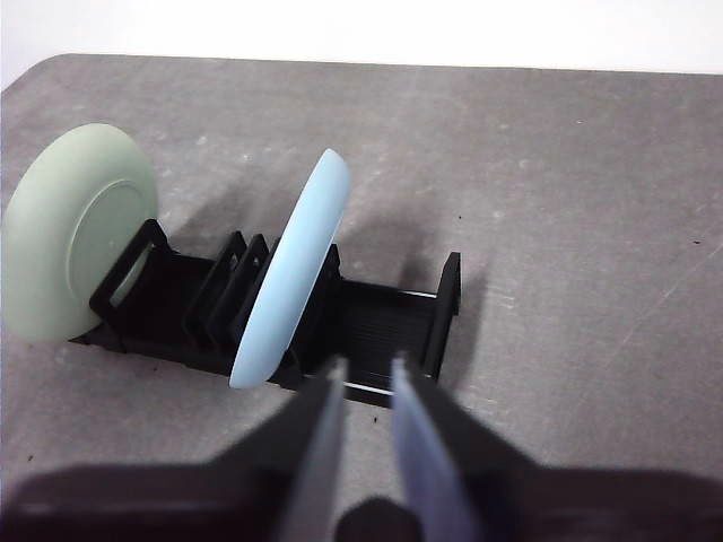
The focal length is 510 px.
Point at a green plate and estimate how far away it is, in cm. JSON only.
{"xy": [72, 233], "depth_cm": 39.3}
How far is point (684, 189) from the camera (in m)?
0.532
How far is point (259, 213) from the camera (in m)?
0.594
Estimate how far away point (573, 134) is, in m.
0.604
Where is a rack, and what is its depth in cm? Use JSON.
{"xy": [385, 322], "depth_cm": 47.4}
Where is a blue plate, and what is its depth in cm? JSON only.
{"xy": [288, 272], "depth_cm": 30.6}
